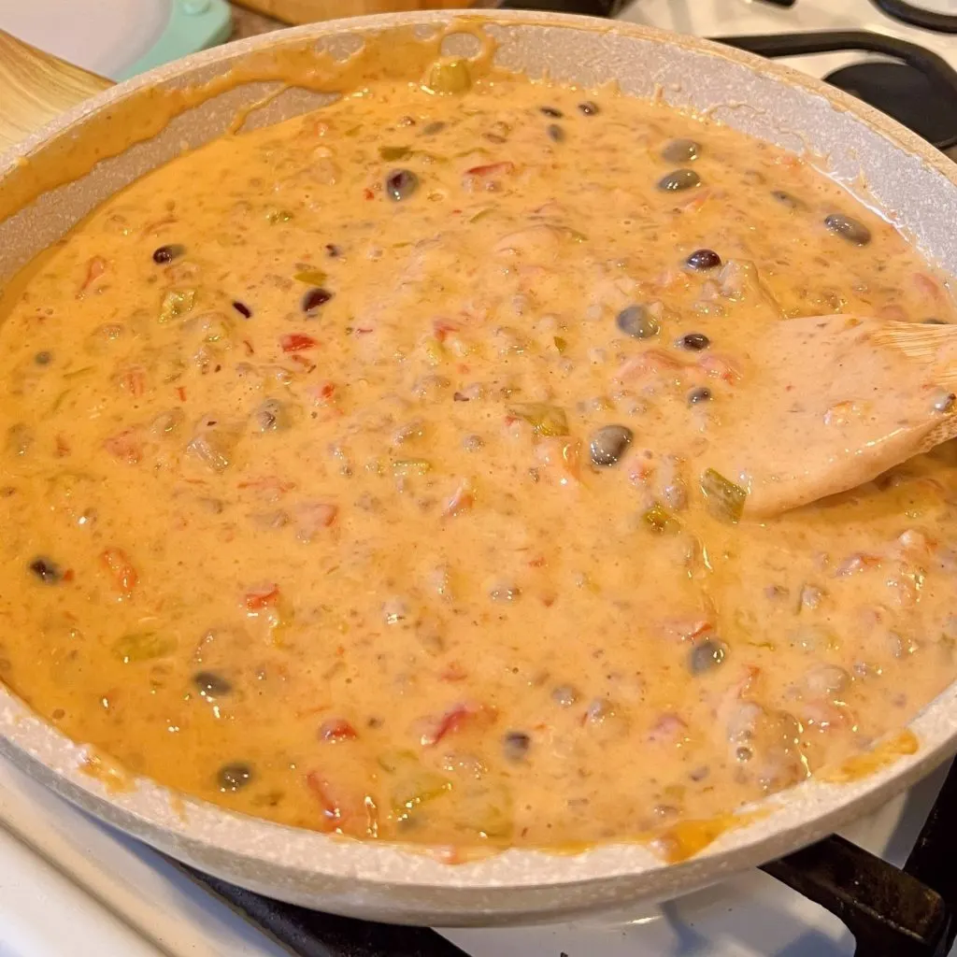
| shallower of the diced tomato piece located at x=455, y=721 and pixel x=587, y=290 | The diced tomato piece located at x=455, y=721 |
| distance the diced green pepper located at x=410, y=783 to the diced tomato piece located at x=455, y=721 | 0.022 m |
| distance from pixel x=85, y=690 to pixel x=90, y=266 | 0.184 m |
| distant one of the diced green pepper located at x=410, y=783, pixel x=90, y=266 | Pixel x=90, y=266 |
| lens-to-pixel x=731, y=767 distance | 0.421 m |
